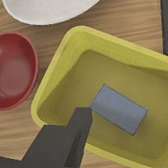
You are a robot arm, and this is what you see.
Looking at this photo, is the block seen at (118, 109) farther from the camera than the bowl seen at (6, 71)? Yes or no?
no
is point (107, 40) further away than 30cm from cam
Yes or no?
no
Estimate depth: the bin seen at (132, 78). Answer in centimeters.
21.8
depth of point (66, 38)
Answer in centimeters.
18.2
